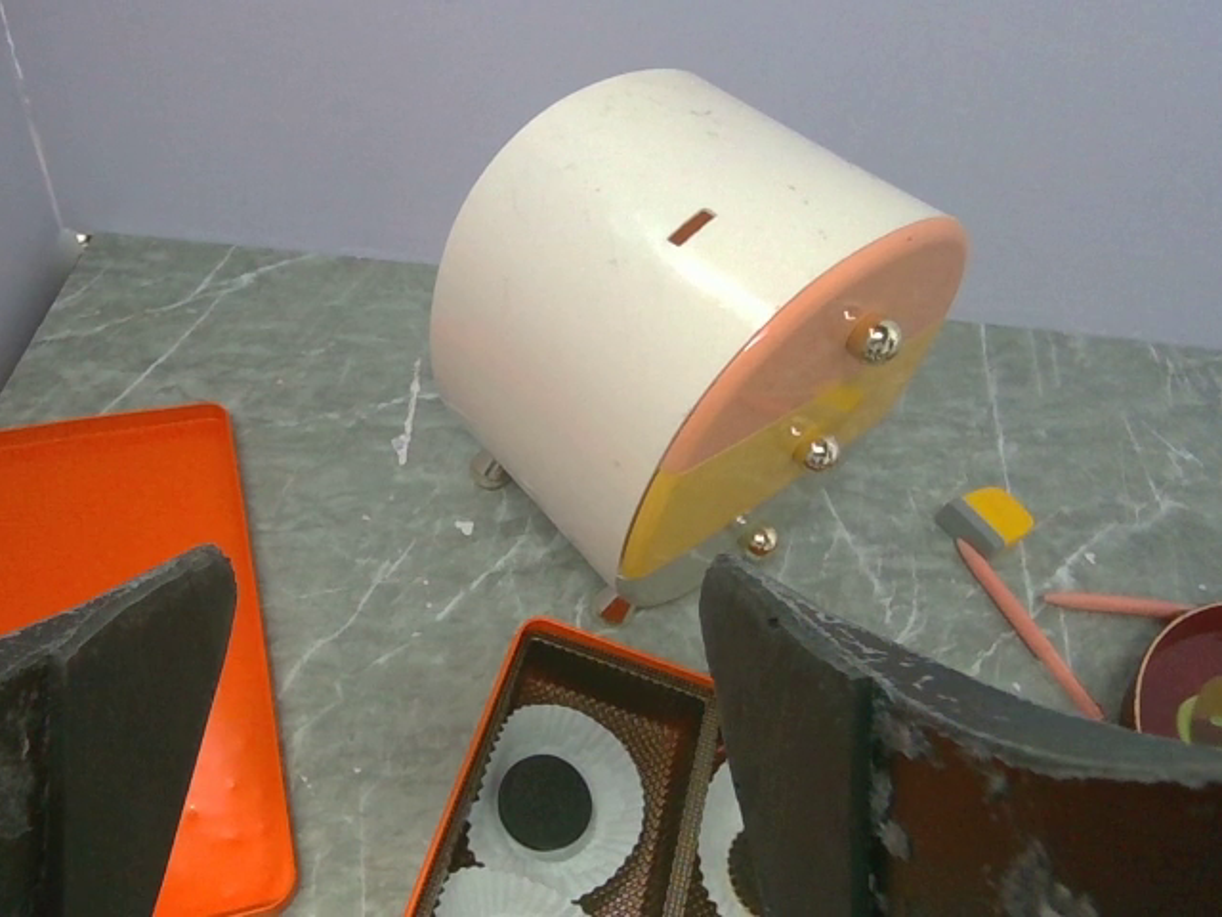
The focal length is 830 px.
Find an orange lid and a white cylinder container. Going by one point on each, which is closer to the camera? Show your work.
Orange lid: at (31, 514), depth ≈ 49.9 cm
White cylinder container: at (682, 262), depth ≈ 34.2 cm
Depths: 34.2 < 49.9
Closer: white cylinder container
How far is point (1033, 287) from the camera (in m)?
0.712
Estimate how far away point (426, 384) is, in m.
0.608
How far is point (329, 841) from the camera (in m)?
0.401
